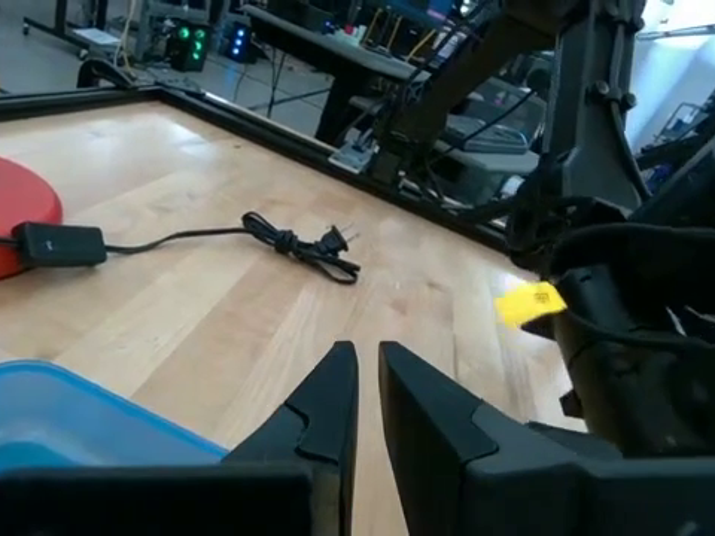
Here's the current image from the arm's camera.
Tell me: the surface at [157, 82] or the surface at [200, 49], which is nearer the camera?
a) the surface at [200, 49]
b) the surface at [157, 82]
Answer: b
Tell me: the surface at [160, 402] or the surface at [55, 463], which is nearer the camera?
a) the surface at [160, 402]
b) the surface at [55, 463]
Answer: b
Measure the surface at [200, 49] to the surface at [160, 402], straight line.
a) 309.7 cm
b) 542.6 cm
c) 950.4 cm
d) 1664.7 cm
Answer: b
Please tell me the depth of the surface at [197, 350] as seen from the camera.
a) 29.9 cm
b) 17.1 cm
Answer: a
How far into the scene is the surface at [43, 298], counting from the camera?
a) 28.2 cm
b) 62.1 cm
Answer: a
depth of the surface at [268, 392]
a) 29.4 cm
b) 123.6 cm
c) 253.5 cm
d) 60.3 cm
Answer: a
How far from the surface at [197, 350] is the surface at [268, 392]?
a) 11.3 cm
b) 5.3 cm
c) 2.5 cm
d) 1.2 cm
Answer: b
